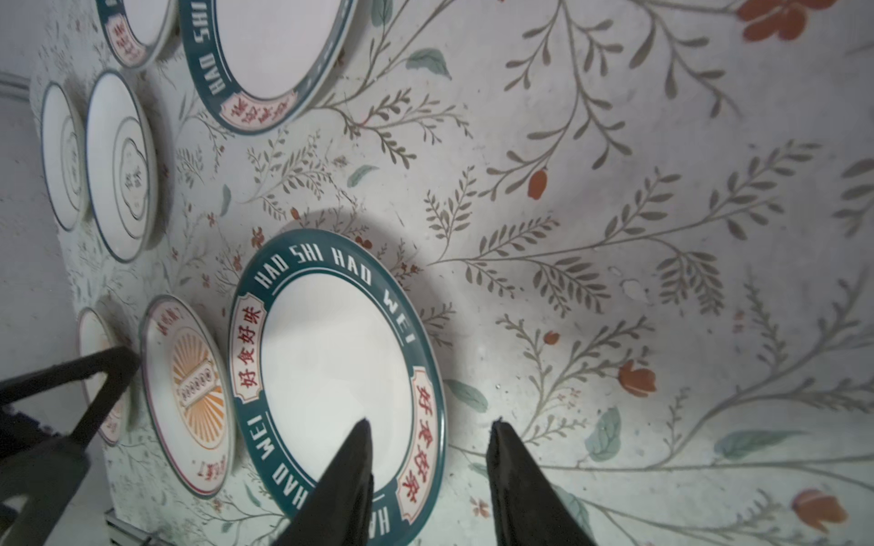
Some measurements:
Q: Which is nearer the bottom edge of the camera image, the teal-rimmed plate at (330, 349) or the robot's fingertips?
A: the robot's fingertips
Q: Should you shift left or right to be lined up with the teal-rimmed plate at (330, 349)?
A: left
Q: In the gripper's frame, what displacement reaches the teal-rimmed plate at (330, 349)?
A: left: 68mm / down: 46mm / forward: 94mm
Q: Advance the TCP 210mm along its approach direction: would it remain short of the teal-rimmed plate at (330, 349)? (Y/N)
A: N
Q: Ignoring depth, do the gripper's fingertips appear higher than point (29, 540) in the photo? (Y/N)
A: Y
